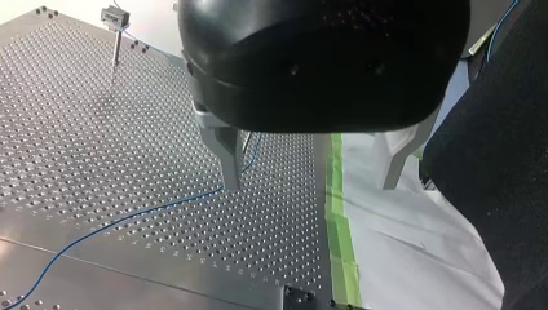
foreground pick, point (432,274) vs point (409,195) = point (432,274)
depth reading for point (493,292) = 80.5 centimetres
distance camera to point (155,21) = 130.2 centimetres
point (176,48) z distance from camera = 117.6 centimetres
